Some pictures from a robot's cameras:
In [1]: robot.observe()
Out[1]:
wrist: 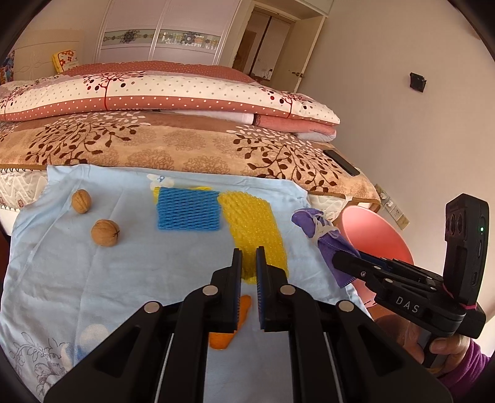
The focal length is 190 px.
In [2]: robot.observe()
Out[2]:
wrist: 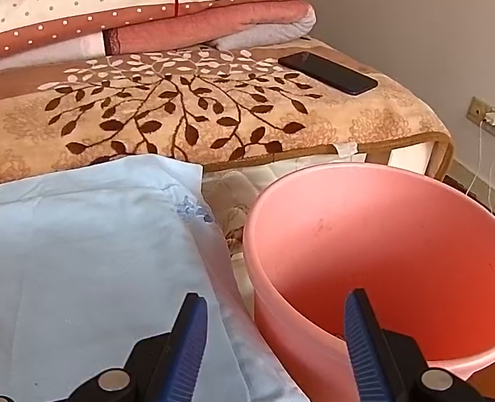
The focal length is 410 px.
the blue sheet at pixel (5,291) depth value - 25.7 cm
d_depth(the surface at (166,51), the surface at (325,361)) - 42.6 cm
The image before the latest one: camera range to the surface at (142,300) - 15.9 cm
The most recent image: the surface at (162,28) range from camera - 61.0 cm
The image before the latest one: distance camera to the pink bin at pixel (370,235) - 40.7 cm
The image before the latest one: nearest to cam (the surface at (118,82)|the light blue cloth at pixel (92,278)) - The light blue cloth at pixel (92,278)
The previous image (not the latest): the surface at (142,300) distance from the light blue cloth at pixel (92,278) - 6.6 cm
